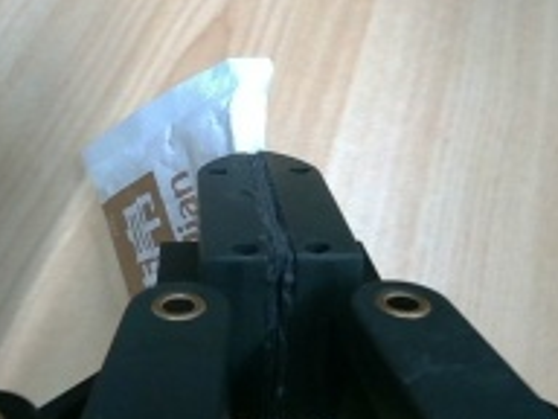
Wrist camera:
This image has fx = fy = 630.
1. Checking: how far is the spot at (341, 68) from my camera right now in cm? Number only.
18.0
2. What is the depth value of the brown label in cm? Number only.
12.5
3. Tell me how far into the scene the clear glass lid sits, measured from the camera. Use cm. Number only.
no clear glass lid in view
